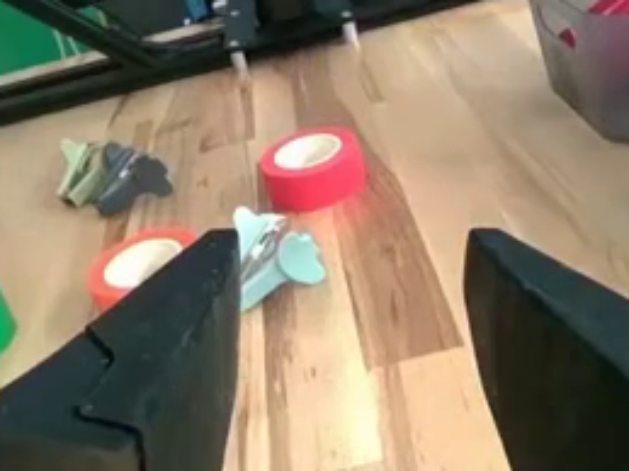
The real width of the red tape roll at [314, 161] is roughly 0.061 metres.
